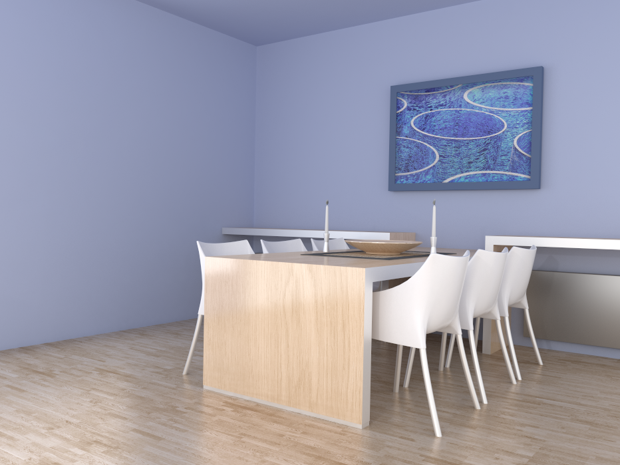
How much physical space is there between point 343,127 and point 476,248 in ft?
5.46

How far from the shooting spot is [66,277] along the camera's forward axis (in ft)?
14.4

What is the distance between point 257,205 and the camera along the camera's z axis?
605cm

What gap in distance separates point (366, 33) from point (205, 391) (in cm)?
356

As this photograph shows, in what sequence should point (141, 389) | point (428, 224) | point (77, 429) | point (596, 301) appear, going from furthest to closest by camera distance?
point (428, 224)
point (596, 301)
point (141, 389)
point (77, 429)

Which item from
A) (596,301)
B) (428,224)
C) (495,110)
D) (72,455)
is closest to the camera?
(72,455)

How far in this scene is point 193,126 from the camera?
5373mm

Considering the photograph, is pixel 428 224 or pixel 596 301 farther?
pixel 428 224

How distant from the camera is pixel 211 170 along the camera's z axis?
18.3 feet

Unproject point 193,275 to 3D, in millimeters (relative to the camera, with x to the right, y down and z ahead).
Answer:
(-1073, 397, 5424)

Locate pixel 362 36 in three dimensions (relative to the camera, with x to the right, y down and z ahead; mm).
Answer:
(476, -1765, 5311)

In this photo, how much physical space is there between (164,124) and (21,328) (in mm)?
2028

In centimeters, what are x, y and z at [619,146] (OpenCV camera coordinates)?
(216, -60, 411)

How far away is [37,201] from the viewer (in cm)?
420

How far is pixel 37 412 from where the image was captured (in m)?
2.76

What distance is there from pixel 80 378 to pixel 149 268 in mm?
1747

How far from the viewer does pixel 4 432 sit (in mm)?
2499

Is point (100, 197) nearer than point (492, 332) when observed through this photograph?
No

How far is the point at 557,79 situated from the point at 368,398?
2967 mm

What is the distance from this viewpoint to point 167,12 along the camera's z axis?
5.10 m

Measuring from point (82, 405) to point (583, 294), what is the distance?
333 cm

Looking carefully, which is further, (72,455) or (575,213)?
(575,213)

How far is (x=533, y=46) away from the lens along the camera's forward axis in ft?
14.6
